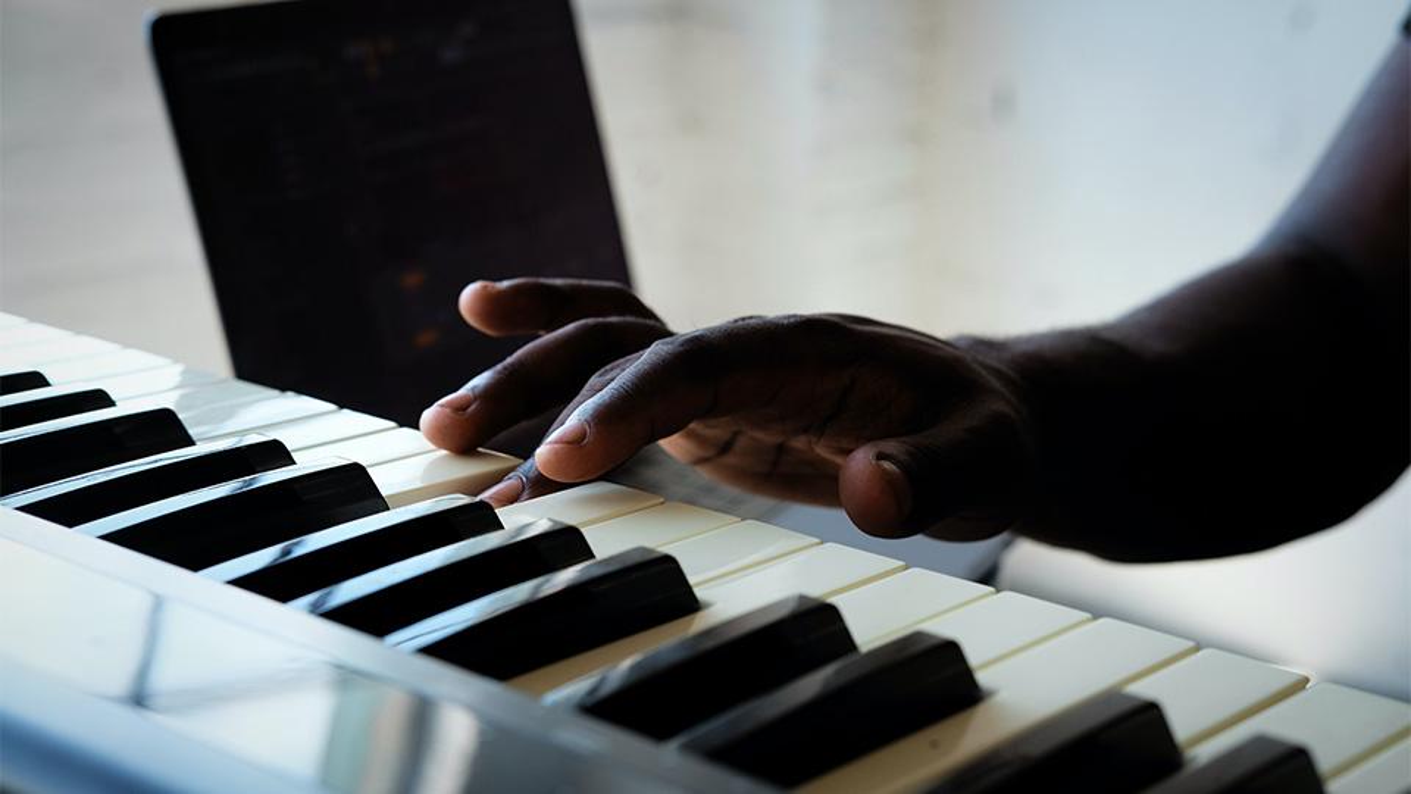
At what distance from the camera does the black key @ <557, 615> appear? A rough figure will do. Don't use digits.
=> Five hundred forty millimetres
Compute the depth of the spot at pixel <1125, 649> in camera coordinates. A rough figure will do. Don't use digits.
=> Five hundred forty-seven millimetres
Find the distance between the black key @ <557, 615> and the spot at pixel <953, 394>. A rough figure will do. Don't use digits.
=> Two hundred ninety-one millimetres
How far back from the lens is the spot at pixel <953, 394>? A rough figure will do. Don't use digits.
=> Eight hundred millimetres
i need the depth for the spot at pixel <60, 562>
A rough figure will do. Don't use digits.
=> Five hundred forty-seven millimetres
